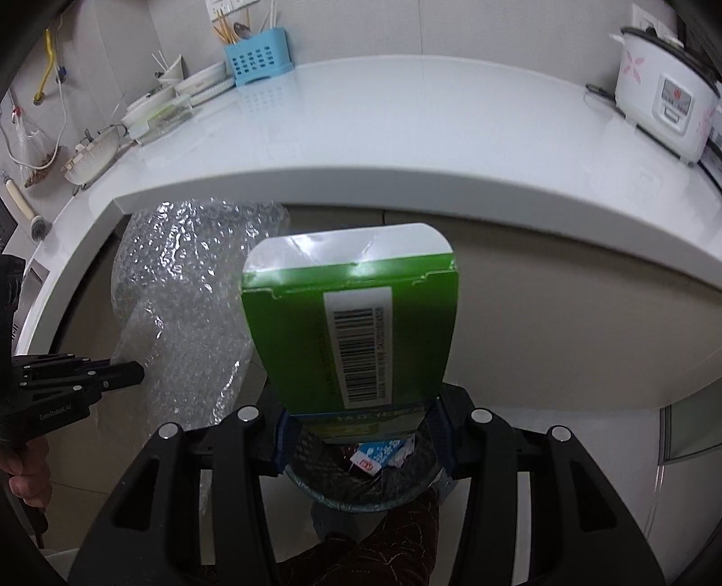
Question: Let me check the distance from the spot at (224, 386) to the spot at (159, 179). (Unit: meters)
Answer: 0.280

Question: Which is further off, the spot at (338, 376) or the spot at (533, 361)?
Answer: spot at (533, 361)

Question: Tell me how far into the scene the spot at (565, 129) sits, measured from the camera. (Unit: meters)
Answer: 0.210

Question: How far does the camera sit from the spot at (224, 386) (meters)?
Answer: 0.152

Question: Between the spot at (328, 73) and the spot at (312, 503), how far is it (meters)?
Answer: 1.141

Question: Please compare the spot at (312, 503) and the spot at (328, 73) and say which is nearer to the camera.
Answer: spot at (328, 73)

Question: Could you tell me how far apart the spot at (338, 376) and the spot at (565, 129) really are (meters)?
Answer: 0.334

